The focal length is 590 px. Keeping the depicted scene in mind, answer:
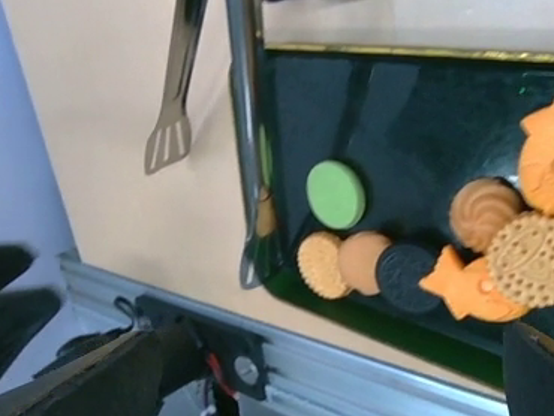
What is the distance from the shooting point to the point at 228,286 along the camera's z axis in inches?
20.83

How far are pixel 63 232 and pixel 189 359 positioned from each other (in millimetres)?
328

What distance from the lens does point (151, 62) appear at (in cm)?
50.6

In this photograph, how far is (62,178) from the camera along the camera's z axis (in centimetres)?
71.0

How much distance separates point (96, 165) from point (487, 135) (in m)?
0.45

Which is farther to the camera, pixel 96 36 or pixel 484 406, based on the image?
pixel 96 36

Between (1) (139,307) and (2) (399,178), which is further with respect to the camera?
(1) (139,307)

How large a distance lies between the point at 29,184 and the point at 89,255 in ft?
0.41

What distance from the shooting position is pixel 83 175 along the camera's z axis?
0.67 meters

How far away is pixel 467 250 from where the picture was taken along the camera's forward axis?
1.064ft

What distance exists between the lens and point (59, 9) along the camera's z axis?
59.1 centimetres

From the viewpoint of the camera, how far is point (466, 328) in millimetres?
342

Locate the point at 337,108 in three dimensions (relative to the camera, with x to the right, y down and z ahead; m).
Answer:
(0.038, -0.061, 0.370)

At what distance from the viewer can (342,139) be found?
37.4 centimetres

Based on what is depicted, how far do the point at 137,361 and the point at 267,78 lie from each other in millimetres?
300

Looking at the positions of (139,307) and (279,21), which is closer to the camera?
(279,21)

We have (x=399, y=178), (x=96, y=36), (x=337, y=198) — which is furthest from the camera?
(x=96, y=36)

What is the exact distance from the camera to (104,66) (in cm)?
56.4

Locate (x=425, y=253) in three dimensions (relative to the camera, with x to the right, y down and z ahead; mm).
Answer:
(85, 26, 329)

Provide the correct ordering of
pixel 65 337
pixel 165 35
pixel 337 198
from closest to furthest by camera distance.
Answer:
pixel 337 198 < pixel 165 35 < pixel 65 337

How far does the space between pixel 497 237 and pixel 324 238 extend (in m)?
0.14

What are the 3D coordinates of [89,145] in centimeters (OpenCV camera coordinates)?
(-18.9, -6.1, 63.7)

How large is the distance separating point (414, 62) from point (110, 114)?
348 millimetres
